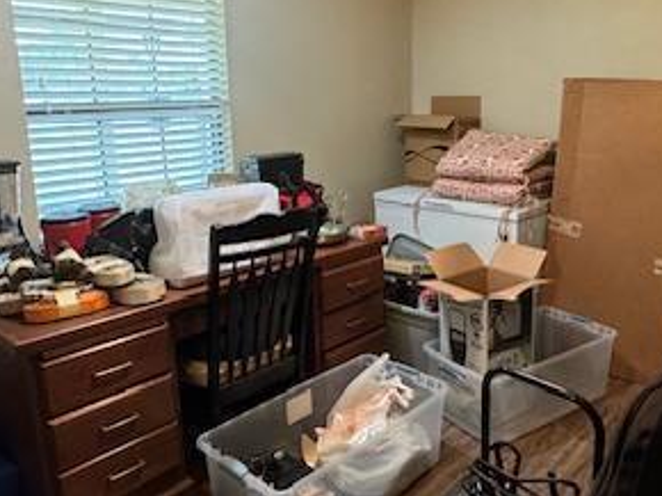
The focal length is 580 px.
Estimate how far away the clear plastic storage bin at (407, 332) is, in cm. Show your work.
Edges: (412, 307), (412, 367)
Real span ≈ 28.6 cm
Span in the image = 367 − 307 = 60 px
Distance = focal length × real span / span in the image = 580 × 28.6 / 60 = 276.5 cm
